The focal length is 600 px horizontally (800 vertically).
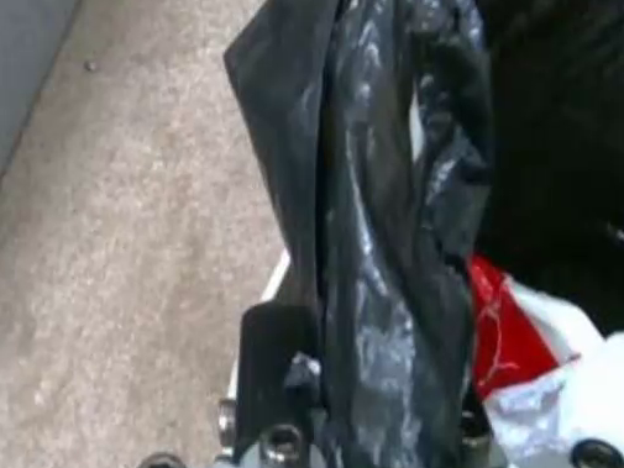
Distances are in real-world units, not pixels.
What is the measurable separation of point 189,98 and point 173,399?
0.201 m

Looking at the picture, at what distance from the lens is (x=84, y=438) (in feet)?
1.297

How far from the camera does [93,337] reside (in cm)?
42.5

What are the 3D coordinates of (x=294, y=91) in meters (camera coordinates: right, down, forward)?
(-0.004, -0.021, 0.121)

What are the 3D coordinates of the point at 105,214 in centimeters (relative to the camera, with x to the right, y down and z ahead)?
(-16.4, -1.2, 46.6)

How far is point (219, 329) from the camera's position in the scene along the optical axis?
1.391ft

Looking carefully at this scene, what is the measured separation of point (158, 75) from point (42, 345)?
202 mm

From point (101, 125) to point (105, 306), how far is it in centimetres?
13.4

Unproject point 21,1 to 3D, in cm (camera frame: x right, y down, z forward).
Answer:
(-23.5, -14.1, 47.8)

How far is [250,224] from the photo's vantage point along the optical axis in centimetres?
45.6

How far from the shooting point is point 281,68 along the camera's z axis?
0.124 metres

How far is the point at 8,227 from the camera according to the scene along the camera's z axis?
0.471m

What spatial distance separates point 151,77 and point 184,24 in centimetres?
5.2

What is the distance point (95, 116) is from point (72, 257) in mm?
107

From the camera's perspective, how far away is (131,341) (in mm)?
423

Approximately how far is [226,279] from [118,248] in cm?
8.9

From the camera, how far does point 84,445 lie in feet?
1.291

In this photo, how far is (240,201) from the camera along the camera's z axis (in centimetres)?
46.5
